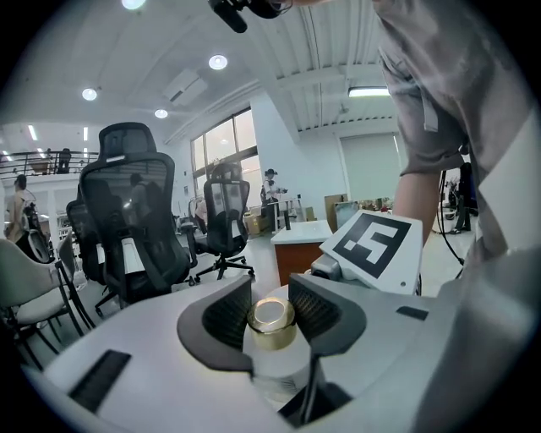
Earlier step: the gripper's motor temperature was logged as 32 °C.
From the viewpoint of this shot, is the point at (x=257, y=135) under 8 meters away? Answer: Yes.
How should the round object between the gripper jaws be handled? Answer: Close the jaws evenly and gently around its sides so it doesn't slip or tip.
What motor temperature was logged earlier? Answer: 32 °C
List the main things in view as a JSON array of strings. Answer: ["gripper jaws", "round gold-coloured object", "black and white square marker", "office chairs", "people", "white-topped table", "window", "ceiling lights"]
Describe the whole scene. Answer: A gripper with dark jaws is over a pale surface in a bright, white-walled indoor space. Black mesh office chairs stand to the left, and a person's arm is close by on the right. Other people, a window and ceiling lights can be seen further back.
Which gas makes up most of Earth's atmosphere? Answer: Nitrogen
